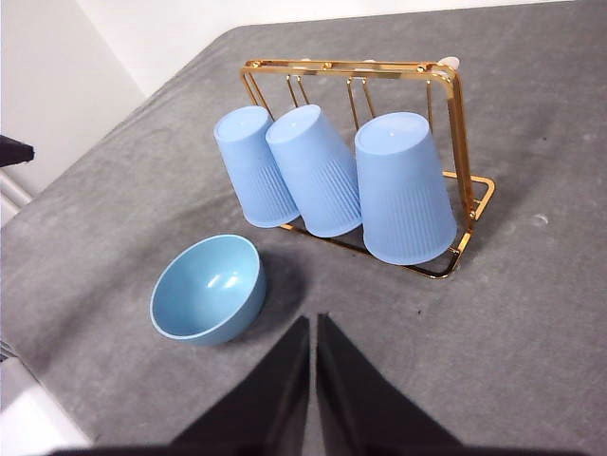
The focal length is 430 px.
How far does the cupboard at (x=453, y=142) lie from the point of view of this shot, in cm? 34.4
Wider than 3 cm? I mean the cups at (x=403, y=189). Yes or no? Yes.
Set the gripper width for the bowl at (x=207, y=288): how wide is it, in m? 0.120
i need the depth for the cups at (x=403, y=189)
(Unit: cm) 31.9
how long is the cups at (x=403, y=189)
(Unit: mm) 124
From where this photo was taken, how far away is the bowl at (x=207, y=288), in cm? 47.1
